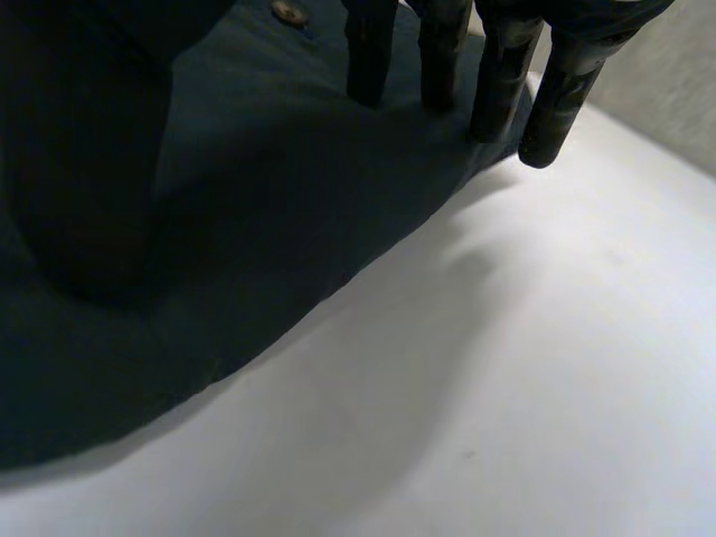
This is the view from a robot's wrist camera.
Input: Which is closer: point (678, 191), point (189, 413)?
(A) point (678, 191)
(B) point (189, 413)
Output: B
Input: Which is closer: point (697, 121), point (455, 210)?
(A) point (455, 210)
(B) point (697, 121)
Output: A
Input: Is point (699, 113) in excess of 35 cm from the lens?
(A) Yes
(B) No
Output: A
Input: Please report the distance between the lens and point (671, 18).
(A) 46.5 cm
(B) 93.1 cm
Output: A
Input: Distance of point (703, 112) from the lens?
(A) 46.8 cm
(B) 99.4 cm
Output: A
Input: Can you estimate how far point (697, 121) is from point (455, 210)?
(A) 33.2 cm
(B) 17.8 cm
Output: A
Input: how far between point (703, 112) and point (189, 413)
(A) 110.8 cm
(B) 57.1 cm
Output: B
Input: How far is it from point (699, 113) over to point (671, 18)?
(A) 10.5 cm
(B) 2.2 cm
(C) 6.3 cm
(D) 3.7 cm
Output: A
